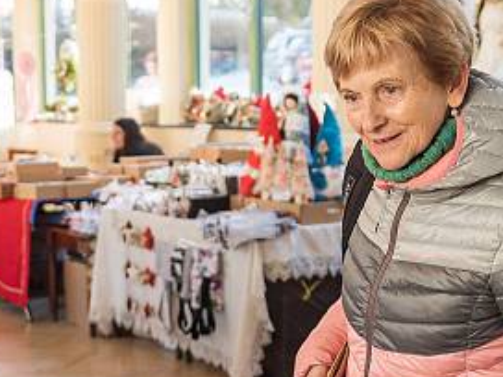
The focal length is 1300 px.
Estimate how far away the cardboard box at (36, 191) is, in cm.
881.2
